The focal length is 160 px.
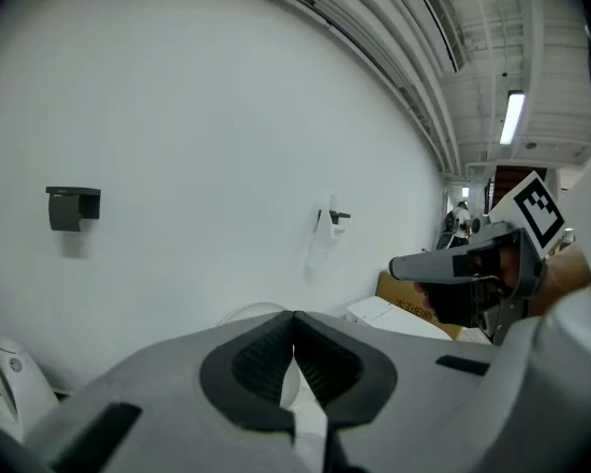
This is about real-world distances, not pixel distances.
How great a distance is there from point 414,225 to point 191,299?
2.479 meters

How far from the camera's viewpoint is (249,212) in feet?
2.180

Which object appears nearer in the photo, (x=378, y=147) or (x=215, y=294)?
(x=215, y=294)

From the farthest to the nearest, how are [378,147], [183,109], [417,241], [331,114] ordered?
[417,241] → [378,147] → [331,114] → [183,109]

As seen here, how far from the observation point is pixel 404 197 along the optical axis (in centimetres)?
160.6

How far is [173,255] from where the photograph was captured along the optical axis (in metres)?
0.515

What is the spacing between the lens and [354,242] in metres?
1.129

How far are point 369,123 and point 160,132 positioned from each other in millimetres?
1382

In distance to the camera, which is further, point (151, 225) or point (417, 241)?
point (417, 241)

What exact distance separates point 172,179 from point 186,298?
464 mm

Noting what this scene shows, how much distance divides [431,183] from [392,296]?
2423mm

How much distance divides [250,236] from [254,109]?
569 millimetres

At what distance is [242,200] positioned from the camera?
64.0 centimetres

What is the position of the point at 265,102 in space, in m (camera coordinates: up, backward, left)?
(0.621, -0.609, 0.137)

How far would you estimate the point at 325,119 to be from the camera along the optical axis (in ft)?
2.692

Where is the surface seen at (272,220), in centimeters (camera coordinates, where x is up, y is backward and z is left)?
(7.4, -73.5, 10.4)

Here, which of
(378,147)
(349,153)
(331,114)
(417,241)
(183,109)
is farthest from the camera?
(417,241)

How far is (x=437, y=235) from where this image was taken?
10.048ft

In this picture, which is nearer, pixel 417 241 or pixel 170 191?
pixel 170 191

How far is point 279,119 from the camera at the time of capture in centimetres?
66.4

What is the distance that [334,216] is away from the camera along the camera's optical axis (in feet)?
2.778

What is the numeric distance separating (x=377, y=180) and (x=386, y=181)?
18.9cm

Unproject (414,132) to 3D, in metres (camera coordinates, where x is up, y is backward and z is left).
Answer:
(1.448, -1.724, -1.678)
